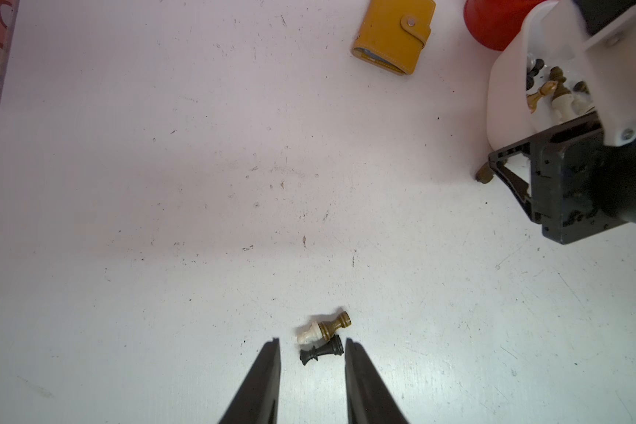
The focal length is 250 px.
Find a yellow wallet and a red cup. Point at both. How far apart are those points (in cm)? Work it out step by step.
Yellow wallet: pixel (393, 34), depth ≈ 29.5 cm
Red cup: pixel (494, 19), depth ≈ 29.9 cm
Offset in the image plane ≈ 12.5 cm
Depth offset = 29.9 - 29.5 = 0.4 cm
Distance = √(offset in the image plane² + depth offset²) = √(12.5² + 0.4²) = 12.5 cm
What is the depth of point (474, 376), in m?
0.252
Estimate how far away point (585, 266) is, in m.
0.280
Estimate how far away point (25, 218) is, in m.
0.249
